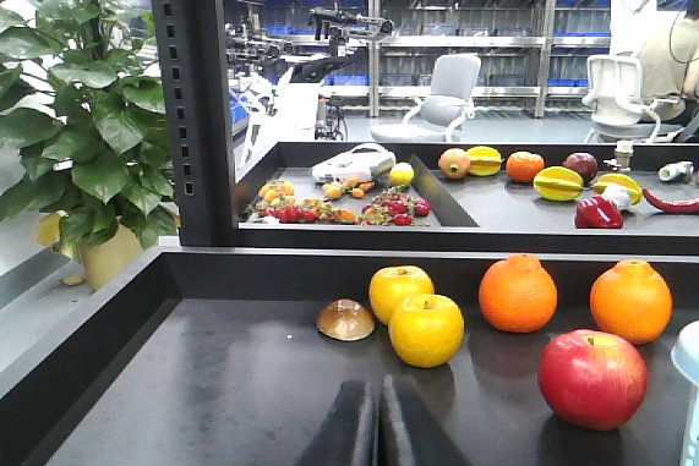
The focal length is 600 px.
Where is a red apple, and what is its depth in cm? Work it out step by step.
Pixel: (591, 369)
Opposite edges: (581, 424), (603, 333)
Span in pixels = √((603 - 581)² + (424 - 333)²) = 94 px
True span ≈ 8.9 cm
Depth = focal length · true span / span in pixels = 600 · 8.9 / 94 = 56.8 cm
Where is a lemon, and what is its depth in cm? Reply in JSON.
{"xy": [400, 176], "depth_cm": 139.2}
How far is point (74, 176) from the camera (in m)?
2.02
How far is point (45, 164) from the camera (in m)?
2.07
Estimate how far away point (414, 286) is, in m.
0.73
